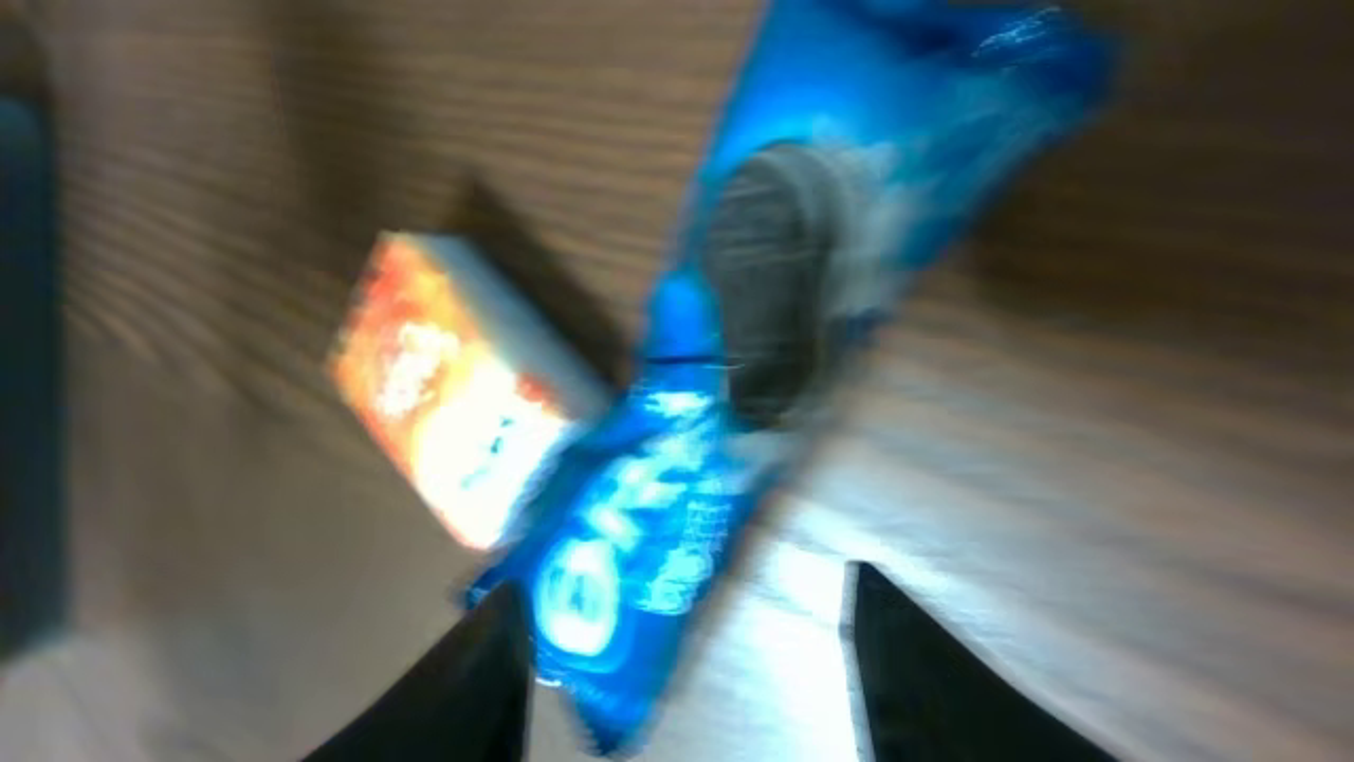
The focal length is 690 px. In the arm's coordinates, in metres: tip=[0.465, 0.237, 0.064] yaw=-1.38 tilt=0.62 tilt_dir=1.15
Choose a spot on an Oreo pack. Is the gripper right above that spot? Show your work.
Oreo pack: at (637, 532)
Where the gripper would land: (830, 510)
Gap right in the picture ≈ -0.030 m
Gap up in the picture ≈ -0.001 m
Picture right, in the arm's axes = (cos(yaw), sin(yaw)) = (cos(-1.38), sin(-1.38)) = (0.190, -0.982)
Picture up, in the arm's axes = (-sin(yaw), cos(yaw)) = (0.982, 0.190)
Move = gap right * picture right + gap up * picture up = -0.030 * (0.190, -0.982) + (-0.001) * (0.982, 0.190) = (-0.007, 0.029) m
New position = tip + move = (0.465, 0.237) + (-0.007, 0.029) = (0.458, 0.266) m
Length of the move = sqrt((-0.007)^2 + 0.029^2) = 0.030 m
Lined up (within 0.02 m)? 0.030 >= 0.02, so no
